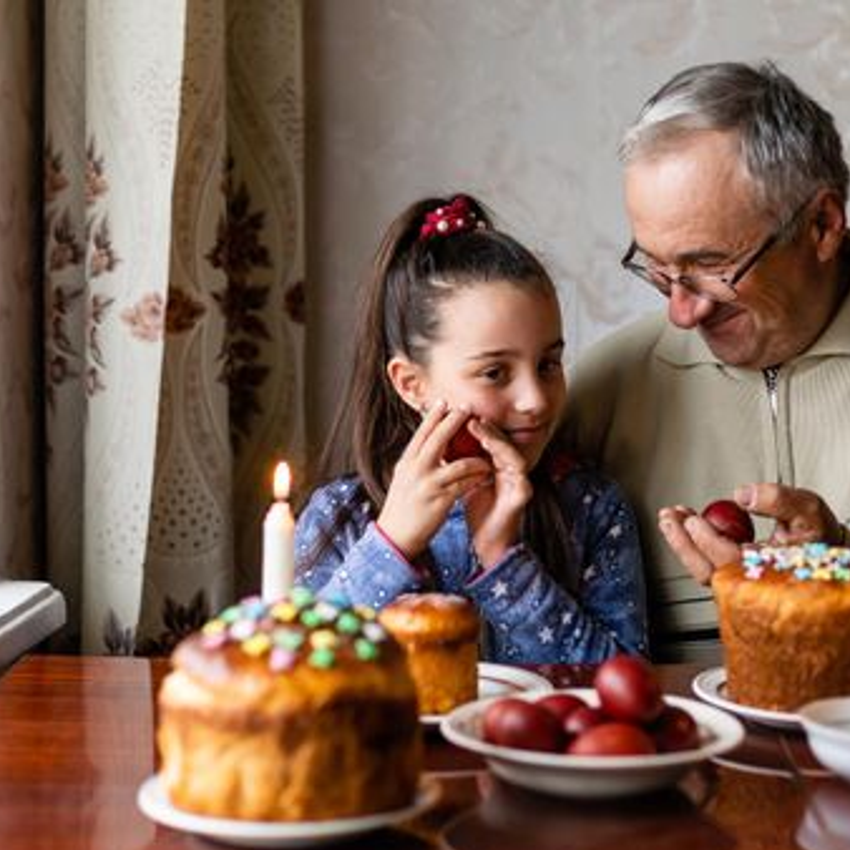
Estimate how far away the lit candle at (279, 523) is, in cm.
108.1
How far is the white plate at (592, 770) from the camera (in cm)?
105.9
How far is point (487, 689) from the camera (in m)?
1.38
